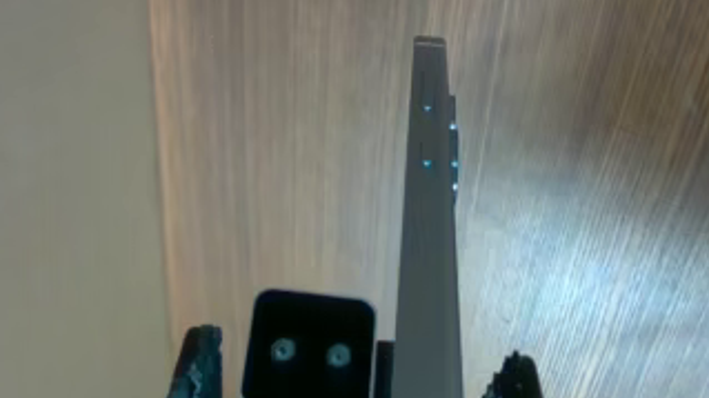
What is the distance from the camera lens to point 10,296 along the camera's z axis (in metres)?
0.56

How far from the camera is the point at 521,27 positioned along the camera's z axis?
351mm

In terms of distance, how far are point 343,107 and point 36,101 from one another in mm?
213

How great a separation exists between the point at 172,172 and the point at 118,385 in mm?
226

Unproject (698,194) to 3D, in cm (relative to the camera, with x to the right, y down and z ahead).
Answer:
(16.0, -0.2, 32.0)

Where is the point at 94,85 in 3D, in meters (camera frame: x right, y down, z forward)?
(-0.183, -0.080, 0.537)

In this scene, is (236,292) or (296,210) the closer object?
(296,210)

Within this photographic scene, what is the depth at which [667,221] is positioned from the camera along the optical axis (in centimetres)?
33.4

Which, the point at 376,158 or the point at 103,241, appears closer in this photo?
the point at 376,158

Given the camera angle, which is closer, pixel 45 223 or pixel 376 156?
pixel 376 156

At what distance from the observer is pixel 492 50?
0.37m

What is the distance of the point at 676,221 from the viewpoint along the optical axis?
33.2cm

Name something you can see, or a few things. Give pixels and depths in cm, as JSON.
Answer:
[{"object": "phone", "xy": [430, 263], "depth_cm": 11.0}]

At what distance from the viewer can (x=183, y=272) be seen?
65.2 cm

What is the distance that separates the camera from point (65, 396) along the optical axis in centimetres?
64.1

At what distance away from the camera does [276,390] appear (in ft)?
0.77

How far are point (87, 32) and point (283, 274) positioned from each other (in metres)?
0.22

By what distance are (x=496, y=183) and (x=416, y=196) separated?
277 millimetres
